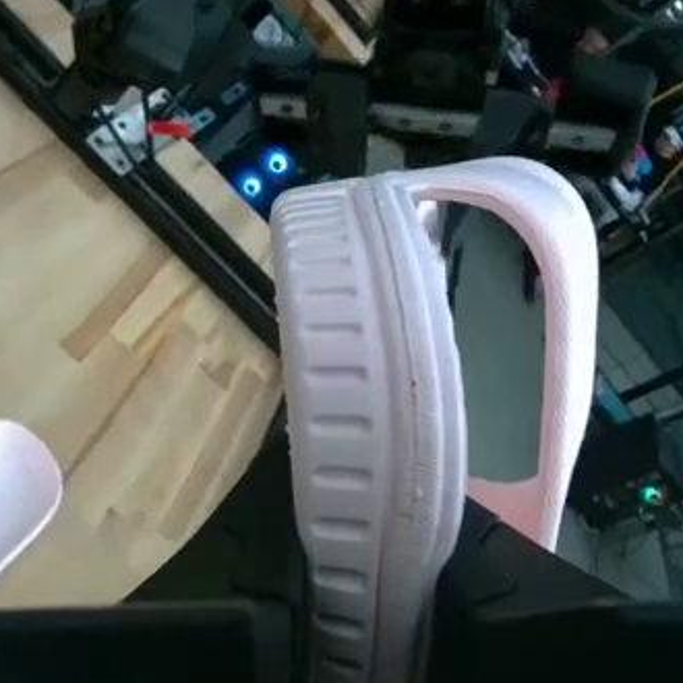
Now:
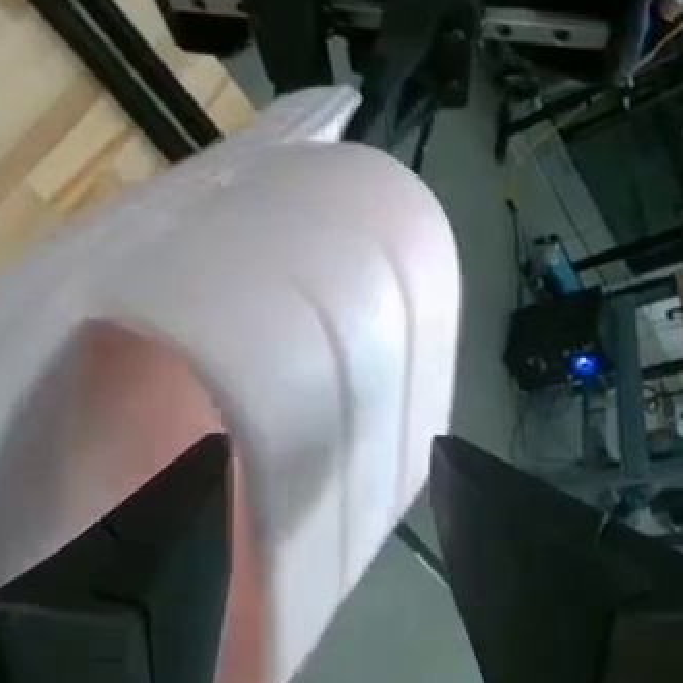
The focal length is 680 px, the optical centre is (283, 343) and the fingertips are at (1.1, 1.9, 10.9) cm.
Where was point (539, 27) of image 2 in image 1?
[561, 133]
